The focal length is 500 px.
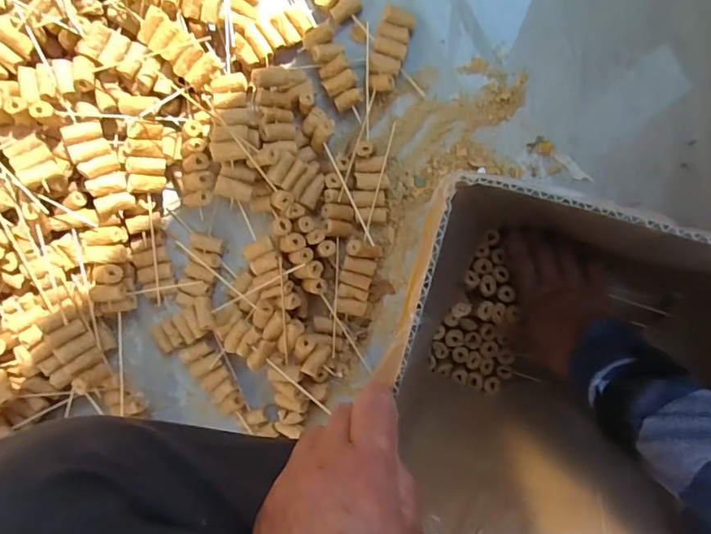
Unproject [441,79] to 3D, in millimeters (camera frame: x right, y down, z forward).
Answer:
(101, -218, 566)

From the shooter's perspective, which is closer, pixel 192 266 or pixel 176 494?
pixel 176 494

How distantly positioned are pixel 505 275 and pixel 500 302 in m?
0.030

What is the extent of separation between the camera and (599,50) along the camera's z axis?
53.2 centimetres

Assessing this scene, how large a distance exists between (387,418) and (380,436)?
10mm

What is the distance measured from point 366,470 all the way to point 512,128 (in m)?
0.453

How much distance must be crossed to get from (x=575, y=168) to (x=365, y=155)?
24.1cm

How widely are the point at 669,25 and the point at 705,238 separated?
1.369 feet

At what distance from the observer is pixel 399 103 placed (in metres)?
0.569

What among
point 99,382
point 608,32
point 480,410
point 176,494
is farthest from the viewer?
point 99,382

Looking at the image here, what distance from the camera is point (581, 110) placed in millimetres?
543

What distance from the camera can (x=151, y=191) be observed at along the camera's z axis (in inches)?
22.49

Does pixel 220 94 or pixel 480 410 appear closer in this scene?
pixel 480 410

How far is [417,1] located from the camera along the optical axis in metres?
0.559

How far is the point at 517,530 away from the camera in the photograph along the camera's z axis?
0.276 metres

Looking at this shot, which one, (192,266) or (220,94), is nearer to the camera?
(220,94)

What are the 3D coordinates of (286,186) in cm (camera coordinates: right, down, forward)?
(-7.3, -8.8, 54.8)

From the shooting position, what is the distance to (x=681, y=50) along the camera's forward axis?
51.5 cm

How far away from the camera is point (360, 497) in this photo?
0.695ft

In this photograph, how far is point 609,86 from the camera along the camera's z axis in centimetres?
53.6

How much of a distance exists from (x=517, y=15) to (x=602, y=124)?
0.156 meters

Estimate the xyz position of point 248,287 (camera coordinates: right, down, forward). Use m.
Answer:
(-0.120, 0.023, 0.580)

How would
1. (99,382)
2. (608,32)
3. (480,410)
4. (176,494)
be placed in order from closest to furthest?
(176,494) < (480,410) < (608,32) < (99,382)
